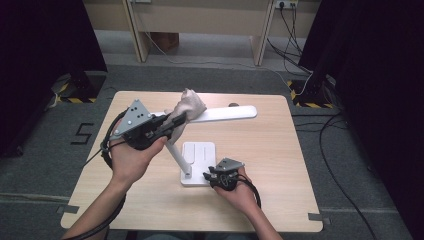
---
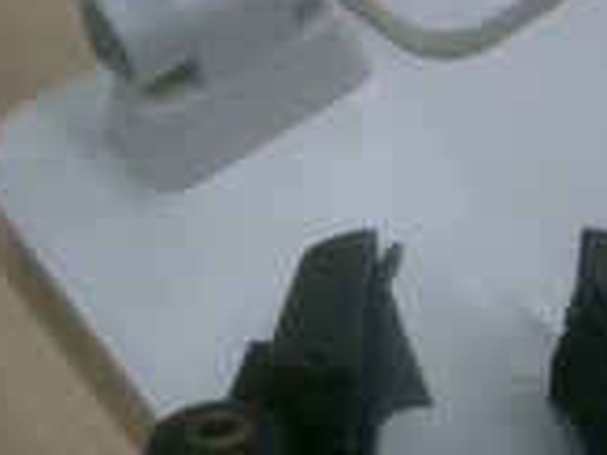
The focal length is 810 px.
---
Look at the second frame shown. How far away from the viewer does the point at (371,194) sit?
0.131m
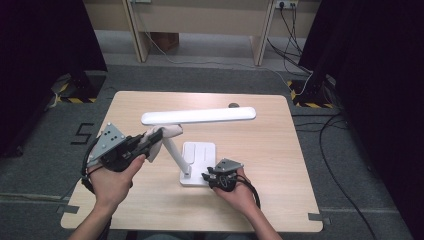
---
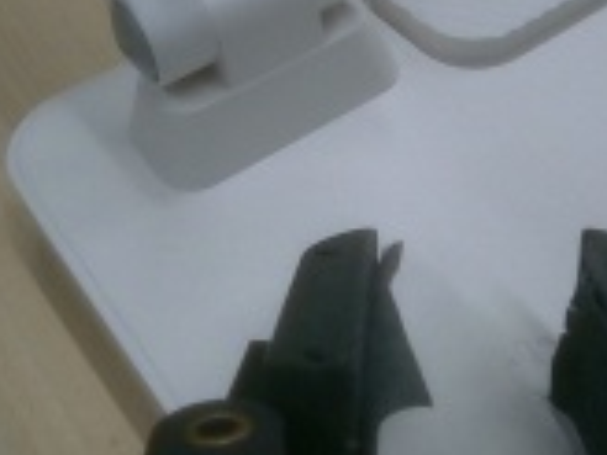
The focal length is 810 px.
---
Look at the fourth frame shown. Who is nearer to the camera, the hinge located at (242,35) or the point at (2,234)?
The hinge located at (242,35)
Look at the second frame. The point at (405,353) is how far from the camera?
0.113m
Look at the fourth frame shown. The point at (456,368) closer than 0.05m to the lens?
Nope
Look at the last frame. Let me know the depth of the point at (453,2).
0.152m
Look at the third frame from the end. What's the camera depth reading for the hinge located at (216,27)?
0.126m
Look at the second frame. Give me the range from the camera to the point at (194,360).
0.117m
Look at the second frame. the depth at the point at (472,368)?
0.110m
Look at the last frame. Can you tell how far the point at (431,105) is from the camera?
0.142m
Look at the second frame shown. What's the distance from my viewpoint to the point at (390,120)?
0.141m
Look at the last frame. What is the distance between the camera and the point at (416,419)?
0.106m
